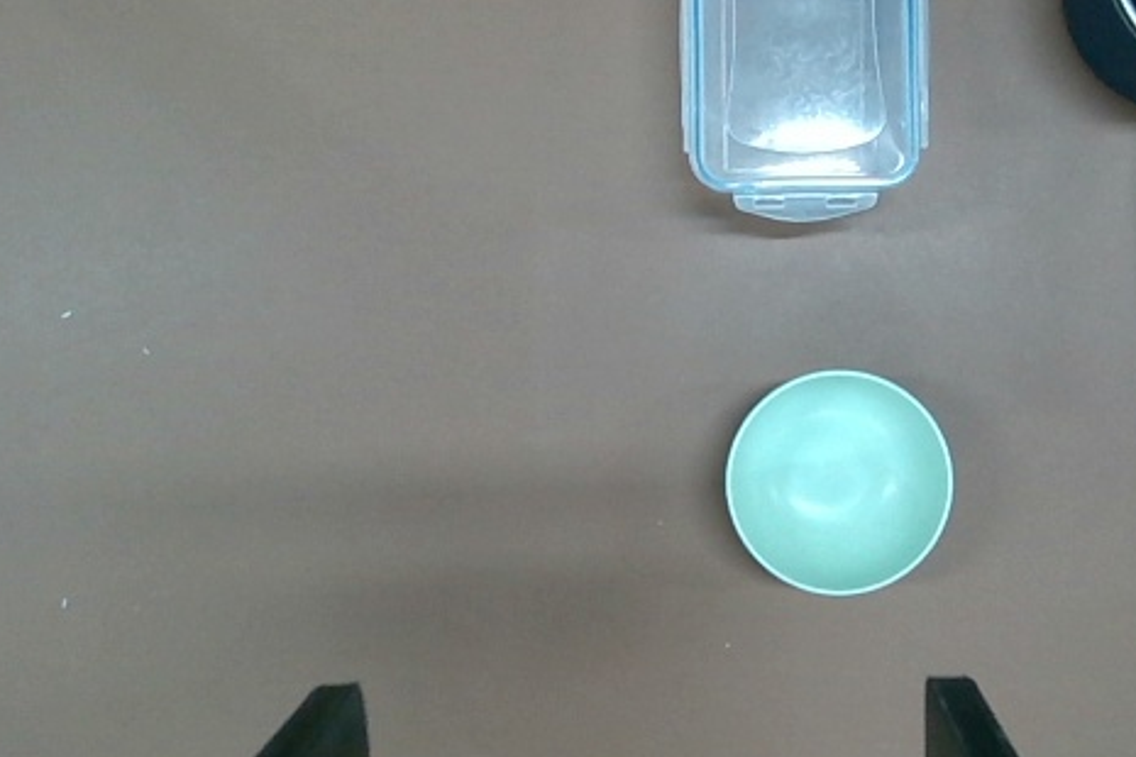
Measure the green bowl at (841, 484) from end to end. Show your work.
True size: about 13.7 cm
Edges: (726, 483), (953, 483)
Apparent size = 953 - 726 = 227 px
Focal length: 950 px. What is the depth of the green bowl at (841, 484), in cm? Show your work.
Depth = focal length * true size / apparent size = 950 * 13.7 / 227 = 57.3 cm
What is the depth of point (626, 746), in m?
0.615
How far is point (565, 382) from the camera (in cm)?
61.2
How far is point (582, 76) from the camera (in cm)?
60.9
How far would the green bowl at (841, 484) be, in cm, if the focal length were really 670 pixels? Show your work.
Depth = focal length * true size / apparent size = 670 * 13.7 / 227 = 40.4 cm
